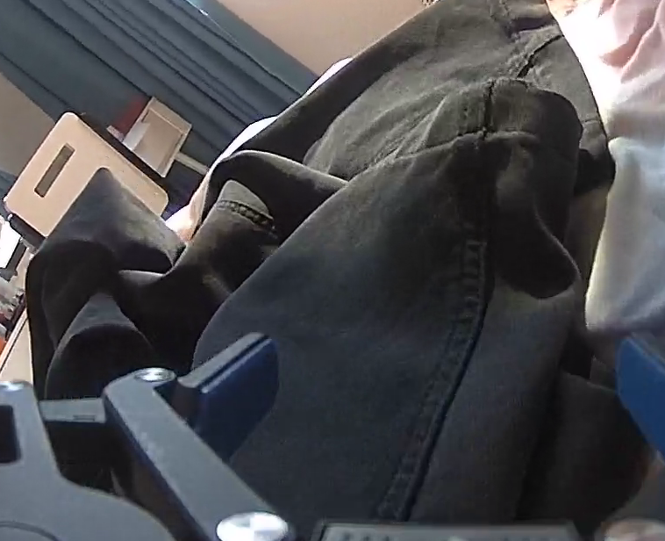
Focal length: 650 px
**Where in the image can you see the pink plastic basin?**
The camera can't see the pink plastic basin from here.

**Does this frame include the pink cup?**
No.

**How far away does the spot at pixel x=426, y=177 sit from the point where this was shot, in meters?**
Looks like 0.245 metres.

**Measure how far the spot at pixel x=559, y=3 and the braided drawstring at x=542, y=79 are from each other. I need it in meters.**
I don't see any braided drawstring in this image.

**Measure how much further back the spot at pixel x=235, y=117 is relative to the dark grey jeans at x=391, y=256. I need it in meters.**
The spot at pixel x=235, y=117 is 1.676 metres farther back.

